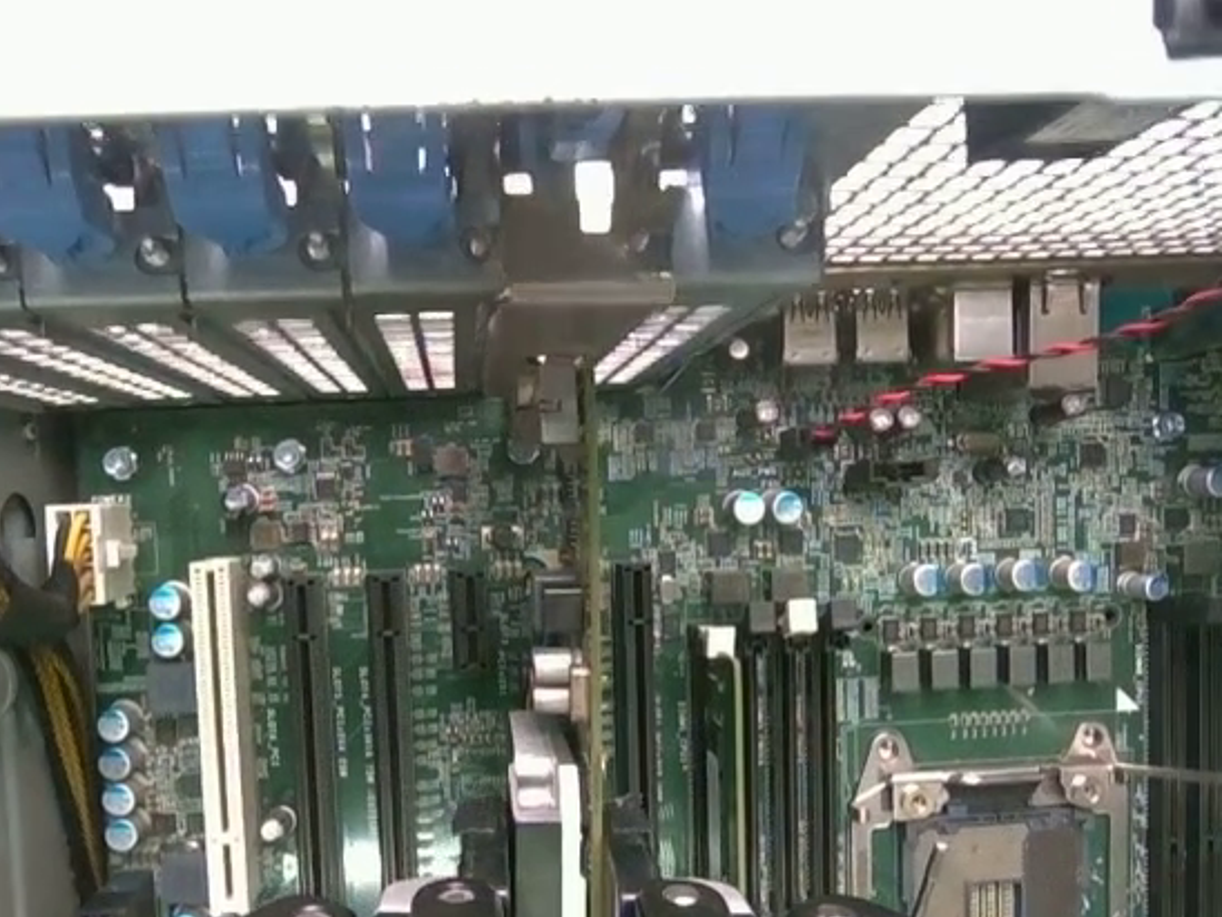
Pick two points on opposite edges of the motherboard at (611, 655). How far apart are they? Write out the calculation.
Actual size ≈ 27.3 cm
Edges: (96, 645), (1144, 667)
Apparent size = √((1144 − 96)² + (667 − 645)²) = 1048 px
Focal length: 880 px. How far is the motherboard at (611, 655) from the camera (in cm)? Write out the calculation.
Depth = focal length × actual size / apparent size = 880 × 27.3 / 1048 = 22.9 cm
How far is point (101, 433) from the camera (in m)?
0.217
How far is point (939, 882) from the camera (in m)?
0.230
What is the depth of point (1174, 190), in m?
0.146
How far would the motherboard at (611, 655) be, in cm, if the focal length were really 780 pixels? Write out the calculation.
Depth = focal length × actual size / apparent size = 780 × 27.3 / 1048 = 20.3 cm
